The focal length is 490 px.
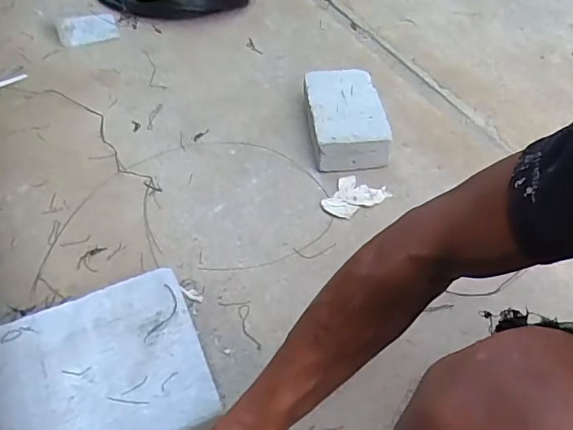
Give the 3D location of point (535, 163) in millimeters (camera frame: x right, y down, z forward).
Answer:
(158, -32, 291)

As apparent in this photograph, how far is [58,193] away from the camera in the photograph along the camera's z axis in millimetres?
803

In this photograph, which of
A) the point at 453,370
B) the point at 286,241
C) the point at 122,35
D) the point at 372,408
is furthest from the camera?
the point at 122,35

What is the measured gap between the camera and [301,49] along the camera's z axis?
109.0cm

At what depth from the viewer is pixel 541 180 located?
0.28 m

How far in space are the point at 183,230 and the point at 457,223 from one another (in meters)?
0.49

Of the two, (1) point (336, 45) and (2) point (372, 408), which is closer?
(2) point (372, 408)

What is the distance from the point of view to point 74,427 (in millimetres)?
508

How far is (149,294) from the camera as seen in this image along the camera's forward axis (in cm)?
59.8

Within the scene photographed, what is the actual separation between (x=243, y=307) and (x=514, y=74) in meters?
0.78

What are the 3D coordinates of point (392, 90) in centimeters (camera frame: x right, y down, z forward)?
(21.3, -24.8, 94.7)

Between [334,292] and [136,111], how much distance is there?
674mm

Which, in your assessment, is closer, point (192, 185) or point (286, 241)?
point (286, 241)

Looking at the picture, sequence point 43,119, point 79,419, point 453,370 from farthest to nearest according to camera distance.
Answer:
point 43,119 → point 79,419 → point 453,370

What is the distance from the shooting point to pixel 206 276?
69.8 cm

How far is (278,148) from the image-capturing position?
839 millimetres

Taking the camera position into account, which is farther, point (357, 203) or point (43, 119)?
point (43, 119)

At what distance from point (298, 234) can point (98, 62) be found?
59.1 centimetres

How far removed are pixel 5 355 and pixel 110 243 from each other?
0.21m

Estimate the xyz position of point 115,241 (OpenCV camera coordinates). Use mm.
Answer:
(-239, 36, 736)

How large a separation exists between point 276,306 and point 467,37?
0.82 meters

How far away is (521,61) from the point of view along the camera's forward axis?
3.381 feet

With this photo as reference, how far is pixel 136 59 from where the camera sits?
1.04m
